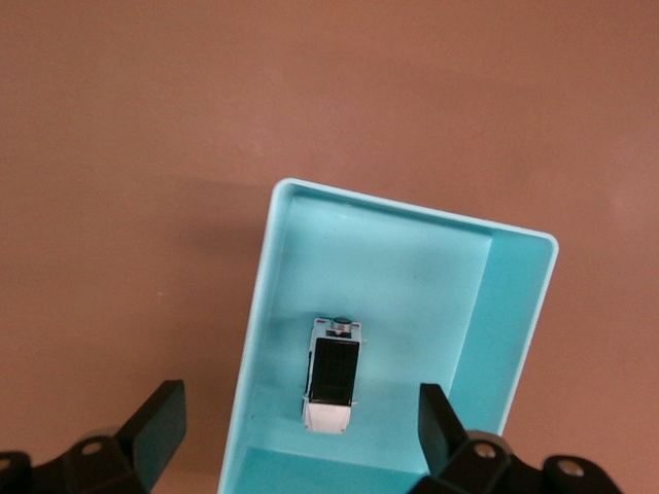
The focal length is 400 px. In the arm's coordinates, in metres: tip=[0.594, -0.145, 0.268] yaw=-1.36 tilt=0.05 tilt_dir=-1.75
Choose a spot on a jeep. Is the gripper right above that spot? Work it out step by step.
Jeep: pixel (332, 376)
Where the gripper would land: (309, 271)
Error right in the image ≈ 0.021 m
Error up in the image ≈ -0.097 m
Image right, in the arm's axes = (cos(yaw), sin(yaw)) = (cos(-1.36), sin(-1.36)) = (0.209, -0.978)
Image up, in the arm's axes = (-sin(yaw), cos(yaw)) = (0.978, 0.209)
Move = error right × image right + error up × image up = 0.021 × (0.209, -0.978) + (-0.097) × (0.978, 0.209) = (-0.090, -0.041) m
Goal = tip + move = (0.594, -0.145) + (-0.090, -0.041) = (0.504, -0.186) m
Length of the move = √((-0.090)² + (-0.041)²) = 0.099 m
Lined up (within 0.02 m)? 0.099 ≥ 0.02, so no
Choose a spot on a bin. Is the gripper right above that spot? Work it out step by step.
Bin: pixel (510, 341)
Where the gripper would land: (309, 271)
Error right in the image ≈ 0.185 m
Error up in the image ≈ -0.054 m
Image right, in the arm's axes = (cos(yaw), sin(yaw)) = (cos(-1.36), sin(-1.36)) = (0.209, -0.978)
Image up, in the arm's axes = (-sin(yaw), cos(yaw)) = (0.978, 0.209)
Move = error right × image right + error up × image up = 0.185 × (0.209, -0.978) + (-0.054) × (0.978, 0.209) = (-0.014, -0.192) m
Goal = tip + move = (0.594, -0.145) + (-0.014, -0.192) = (0.580, -0.337) m
Length of the move = √((-0.014)² + (-0.192)²) = 0.193 m
Lined up (within 0.02 m)? 0.193 ≥ 0.02, so no
